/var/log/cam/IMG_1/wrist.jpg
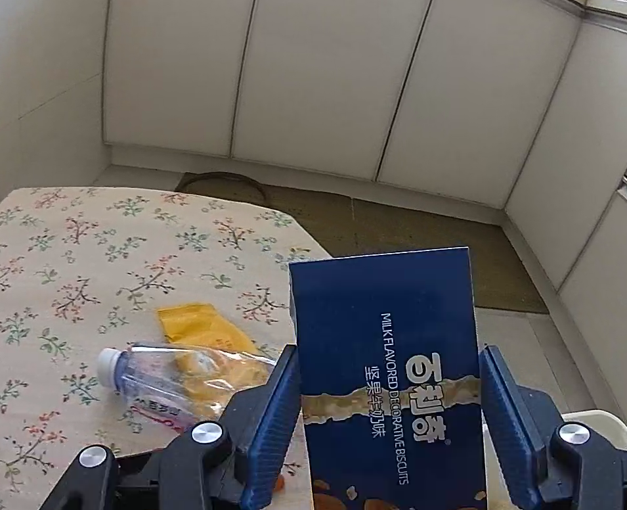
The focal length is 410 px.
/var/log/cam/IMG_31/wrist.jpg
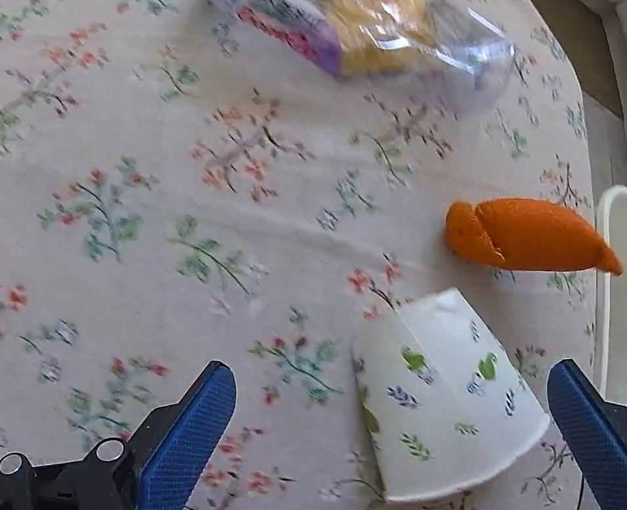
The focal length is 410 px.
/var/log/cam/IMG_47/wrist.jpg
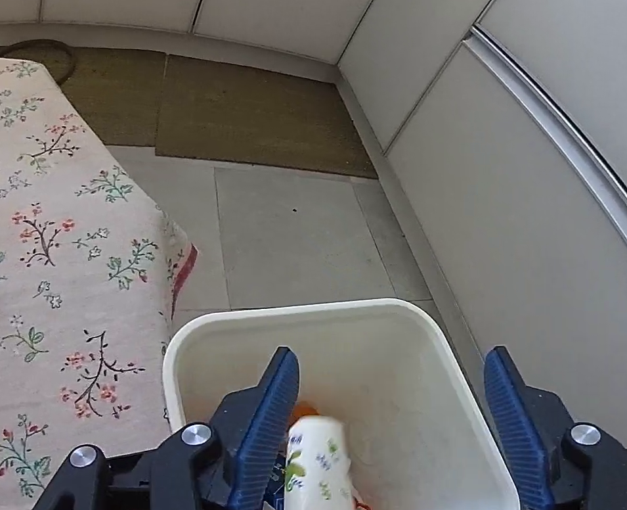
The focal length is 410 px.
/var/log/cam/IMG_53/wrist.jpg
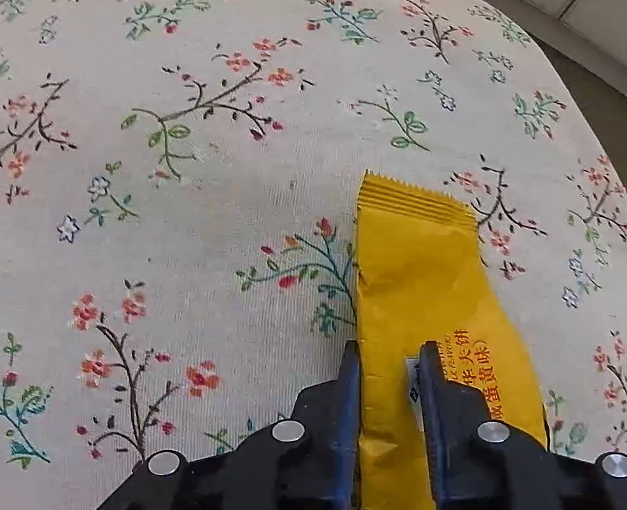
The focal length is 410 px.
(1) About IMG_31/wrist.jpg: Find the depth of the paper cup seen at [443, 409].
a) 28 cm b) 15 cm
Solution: b) 15 cm
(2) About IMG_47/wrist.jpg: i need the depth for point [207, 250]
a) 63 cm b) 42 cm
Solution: a) 63 cm
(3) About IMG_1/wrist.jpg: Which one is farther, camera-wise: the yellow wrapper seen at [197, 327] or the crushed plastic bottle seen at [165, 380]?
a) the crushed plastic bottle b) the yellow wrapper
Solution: b) the yellow wrapper
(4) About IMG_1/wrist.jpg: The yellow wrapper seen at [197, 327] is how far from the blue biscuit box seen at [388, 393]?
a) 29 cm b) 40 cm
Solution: a) 29 cm
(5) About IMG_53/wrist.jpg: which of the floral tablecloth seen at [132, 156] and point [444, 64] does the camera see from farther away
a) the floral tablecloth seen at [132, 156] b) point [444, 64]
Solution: b) point [444, 64]
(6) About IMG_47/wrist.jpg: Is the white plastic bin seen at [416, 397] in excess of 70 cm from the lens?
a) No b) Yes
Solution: a) No
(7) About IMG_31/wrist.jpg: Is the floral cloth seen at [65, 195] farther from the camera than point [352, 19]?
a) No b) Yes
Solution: a) No
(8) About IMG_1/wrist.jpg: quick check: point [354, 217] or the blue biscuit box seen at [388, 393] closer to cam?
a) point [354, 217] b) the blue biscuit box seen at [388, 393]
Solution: b) the blue biscuit box seen at [388, 393]
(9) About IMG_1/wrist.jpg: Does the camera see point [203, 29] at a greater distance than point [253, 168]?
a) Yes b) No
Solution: b) No
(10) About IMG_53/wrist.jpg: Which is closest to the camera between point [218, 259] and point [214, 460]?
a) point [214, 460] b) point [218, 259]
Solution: a) point [214, 460]
